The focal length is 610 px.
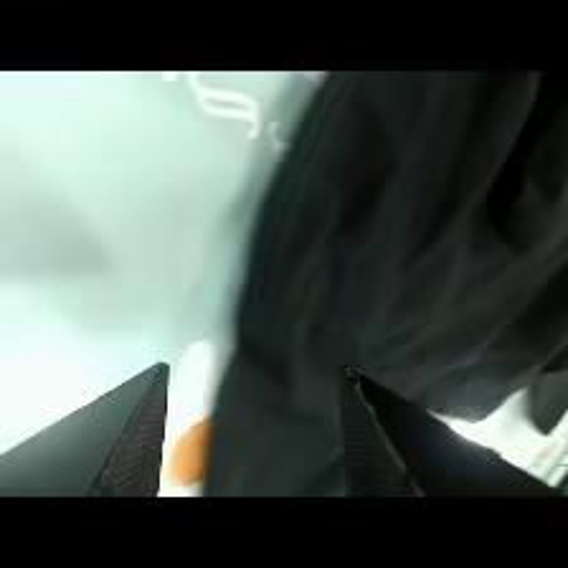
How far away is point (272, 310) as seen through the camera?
8.58 inches

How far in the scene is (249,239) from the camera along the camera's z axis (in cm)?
19.3

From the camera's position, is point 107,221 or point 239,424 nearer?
point 107,221

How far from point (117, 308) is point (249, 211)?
49 mm

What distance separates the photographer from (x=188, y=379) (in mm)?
212

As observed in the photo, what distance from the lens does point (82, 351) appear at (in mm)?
175

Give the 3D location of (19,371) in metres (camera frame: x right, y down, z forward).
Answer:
(-0.066, 0.021, 0.164)

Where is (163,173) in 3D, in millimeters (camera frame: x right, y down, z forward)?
(-26, -31, 159)

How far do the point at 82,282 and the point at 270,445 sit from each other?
13.6cm

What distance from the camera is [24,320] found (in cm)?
15.6

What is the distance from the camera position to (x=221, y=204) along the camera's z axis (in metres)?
0.181

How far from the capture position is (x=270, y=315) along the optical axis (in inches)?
8.61

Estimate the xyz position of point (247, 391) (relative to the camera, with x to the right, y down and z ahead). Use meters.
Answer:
(-0.007, 0.038, 0.236)

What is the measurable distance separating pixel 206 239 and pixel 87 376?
0.054 metres

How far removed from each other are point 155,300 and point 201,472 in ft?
0.320

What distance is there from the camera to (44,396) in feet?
0.571

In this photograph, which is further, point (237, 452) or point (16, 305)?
point (237, 452)

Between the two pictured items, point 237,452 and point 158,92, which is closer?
point 158,92

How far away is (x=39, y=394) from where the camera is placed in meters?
0.172

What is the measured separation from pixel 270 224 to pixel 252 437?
10.4 cm
